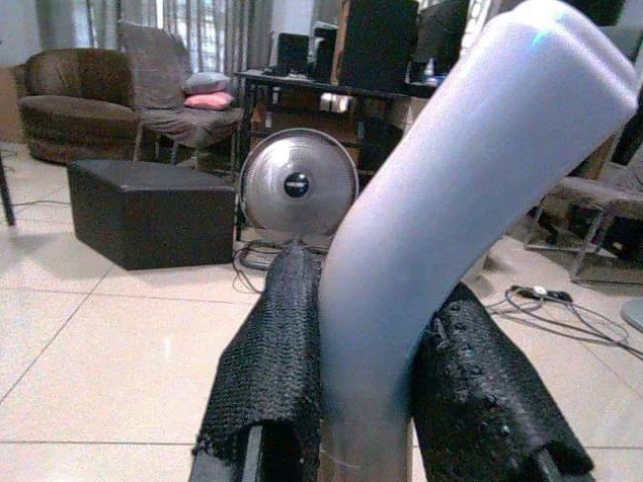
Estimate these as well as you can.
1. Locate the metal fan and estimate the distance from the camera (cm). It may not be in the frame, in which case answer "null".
[298, 183], 134.7 cm
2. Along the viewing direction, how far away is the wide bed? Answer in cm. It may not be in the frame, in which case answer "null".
null
